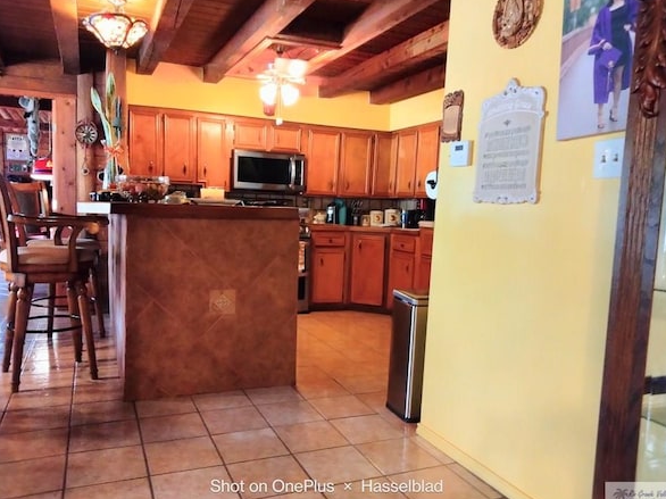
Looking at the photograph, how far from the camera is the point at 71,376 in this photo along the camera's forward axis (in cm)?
289

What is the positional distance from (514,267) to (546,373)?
0.39 meters

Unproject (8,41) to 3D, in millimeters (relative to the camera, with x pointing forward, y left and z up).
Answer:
(4169, 2698, 1729)

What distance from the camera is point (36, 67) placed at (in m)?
4.50

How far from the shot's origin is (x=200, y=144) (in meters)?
4.85

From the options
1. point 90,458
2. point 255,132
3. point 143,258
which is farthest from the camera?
point 255,132

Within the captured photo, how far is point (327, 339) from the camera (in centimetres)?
403

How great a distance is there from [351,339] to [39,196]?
263 centimetres

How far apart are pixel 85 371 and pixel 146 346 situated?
662 mm

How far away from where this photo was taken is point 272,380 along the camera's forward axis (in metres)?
2.92

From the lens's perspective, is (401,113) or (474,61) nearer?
(474,61)

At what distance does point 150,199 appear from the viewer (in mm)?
2805

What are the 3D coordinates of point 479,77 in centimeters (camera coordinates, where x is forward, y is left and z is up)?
(207, -59, 70)

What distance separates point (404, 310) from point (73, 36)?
9.92ft

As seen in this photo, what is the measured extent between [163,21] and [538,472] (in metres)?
3.30

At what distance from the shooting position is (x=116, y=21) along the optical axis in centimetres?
303

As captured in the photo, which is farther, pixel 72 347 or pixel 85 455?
pixel 72 347

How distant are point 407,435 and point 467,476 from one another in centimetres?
39

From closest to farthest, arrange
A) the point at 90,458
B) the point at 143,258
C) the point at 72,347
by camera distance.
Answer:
1. the point at 90,458
2. the point at 143,258
3. the point at 72,347

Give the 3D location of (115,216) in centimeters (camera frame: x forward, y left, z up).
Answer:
(304, 131, 20)

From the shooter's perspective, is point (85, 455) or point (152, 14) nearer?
point (85, 455)

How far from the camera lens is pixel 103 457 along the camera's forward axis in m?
2.03

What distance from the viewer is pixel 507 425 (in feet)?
6.33
